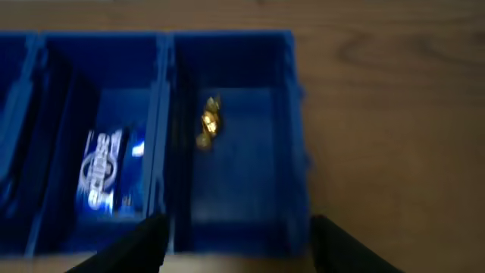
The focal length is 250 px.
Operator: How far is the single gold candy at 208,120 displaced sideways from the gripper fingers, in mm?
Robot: Maybe 35 mm left.
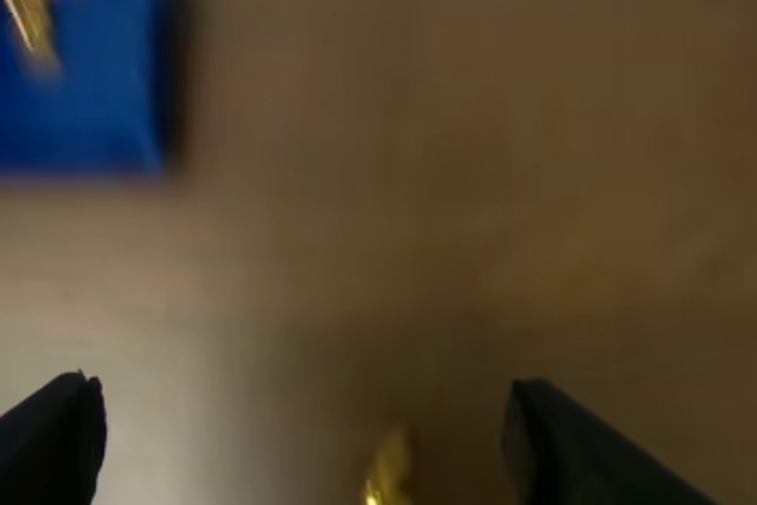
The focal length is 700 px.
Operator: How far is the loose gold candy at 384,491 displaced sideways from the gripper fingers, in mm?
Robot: Maybe 26 mm right.
